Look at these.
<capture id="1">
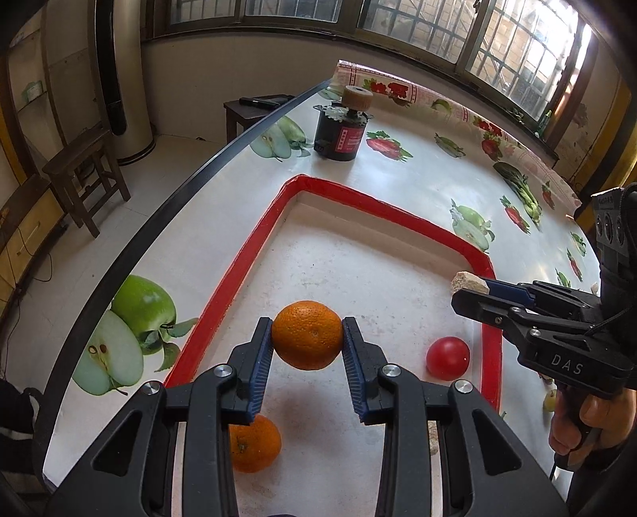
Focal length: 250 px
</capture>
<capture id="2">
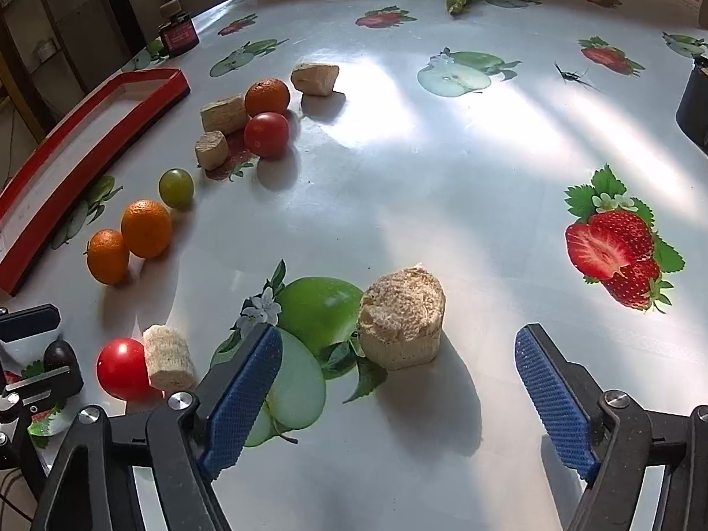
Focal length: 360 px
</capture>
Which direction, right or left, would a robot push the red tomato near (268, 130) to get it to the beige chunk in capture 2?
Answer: right
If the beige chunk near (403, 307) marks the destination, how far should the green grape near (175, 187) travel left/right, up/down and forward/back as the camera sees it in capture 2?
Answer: right 15 cm, then down 6 cm, then back 7 cm
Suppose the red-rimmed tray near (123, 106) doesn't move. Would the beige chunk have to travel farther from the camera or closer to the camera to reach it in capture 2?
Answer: farther
